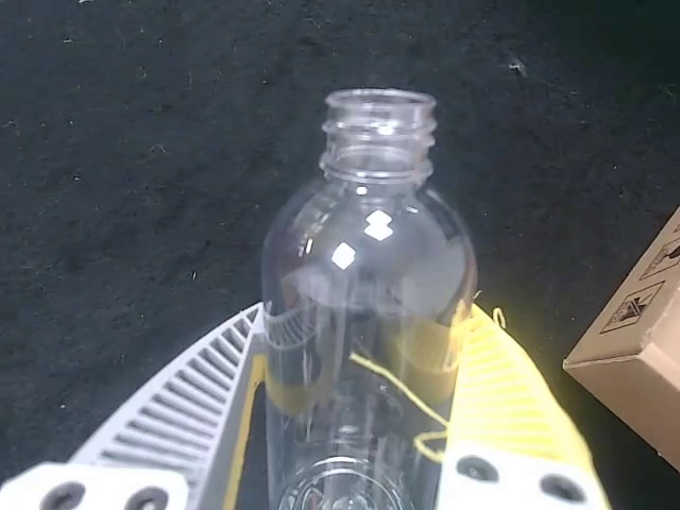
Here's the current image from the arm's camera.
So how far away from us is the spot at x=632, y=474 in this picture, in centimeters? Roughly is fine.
About 19 centimeters
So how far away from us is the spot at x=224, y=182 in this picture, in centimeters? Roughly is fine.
About 23 centimeters
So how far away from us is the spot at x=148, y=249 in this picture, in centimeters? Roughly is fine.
About 22 centimeters
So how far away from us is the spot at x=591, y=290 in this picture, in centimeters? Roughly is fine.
About 22 centimeters
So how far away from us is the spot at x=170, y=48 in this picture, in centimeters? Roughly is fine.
About 26 centimeters
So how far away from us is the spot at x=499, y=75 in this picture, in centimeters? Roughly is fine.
About 26 centimeters
